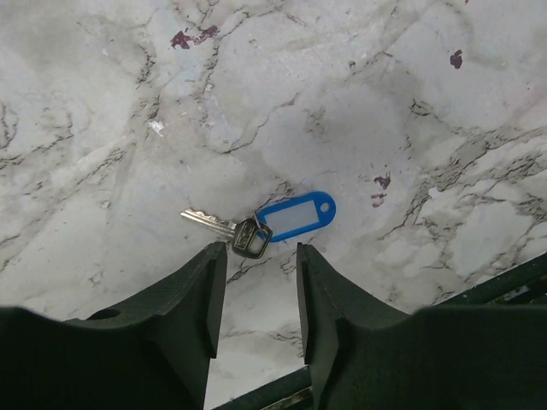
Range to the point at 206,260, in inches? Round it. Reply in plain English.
The point at 206,260 appears at a camera distance of 5 inches.
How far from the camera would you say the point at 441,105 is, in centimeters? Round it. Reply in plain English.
Measured from the camera, the point at 441,105 is 19 centimeters away.
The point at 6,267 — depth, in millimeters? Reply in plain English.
The point at 6,267 lies at roughly 189 millimeters from the camera.
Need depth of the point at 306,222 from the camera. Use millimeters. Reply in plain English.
The range from the camera to the point at 306,222 is 198 millimeters.
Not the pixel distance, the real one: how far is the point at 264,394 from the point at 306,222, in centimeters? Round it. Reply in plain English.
distance from the point at 264,394 to the point at 306,222 is roughly 12 centimeters
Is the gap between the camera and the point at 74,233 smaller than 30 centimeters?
yes
